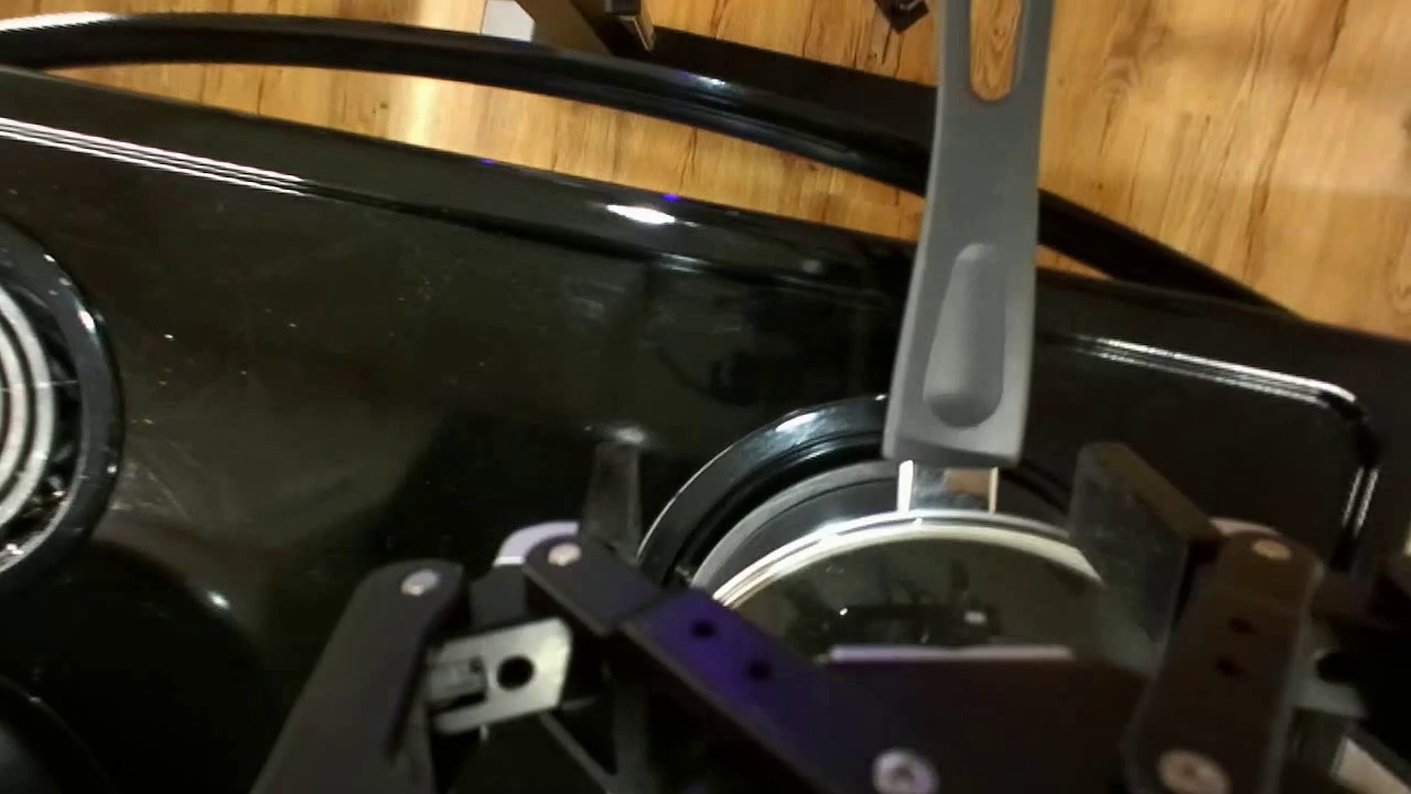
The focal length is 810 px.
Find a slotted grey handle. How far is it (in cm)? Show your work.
Pixel: (957, 406)
Endpoints: (923, 222), (1036, 238)
Size in pixels = √((1036 − 923)² + (238 − 222)²) = 114 px
True size ≈ 3.1 cm
Distance = focal length × true size / size in pixels = 810 × 3.1 / 114 = 22.0 cm
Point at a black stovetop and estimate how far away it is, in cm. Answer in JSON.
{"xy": [404, 318], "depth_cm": 33.9}
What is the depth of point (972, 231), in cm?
22.6
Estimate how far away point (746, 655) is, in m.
0.088
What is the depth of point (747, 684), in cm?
8.3
